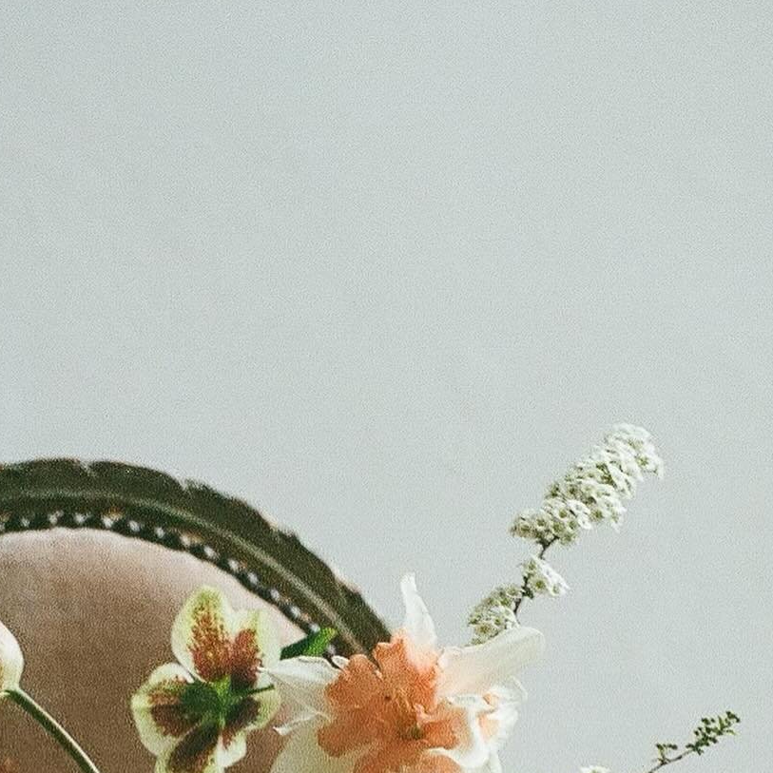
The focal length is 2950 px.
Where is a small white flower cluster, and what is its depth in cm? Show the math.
Location: (569, 521)
Opposite edges: (473, 637), (643, 431)
Size in the image = √((643 - 473)² + (637 - 431)²) = 267 px
True size ≈ 8.5 cm
Depth = focal length · true size / size in the image = 2950 · 8.5 / 267 = 93.9 cm
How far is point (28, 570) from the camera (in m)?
1.432
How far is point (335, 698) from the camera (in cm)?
90.6
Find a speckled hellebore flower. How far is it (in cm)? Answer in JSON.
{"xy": [206, 697], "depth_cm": 97.1}
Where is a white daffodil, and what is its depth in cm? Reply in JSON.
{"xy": [401, 737], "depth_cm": 89.4}
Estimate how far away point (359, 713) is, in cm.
90.1
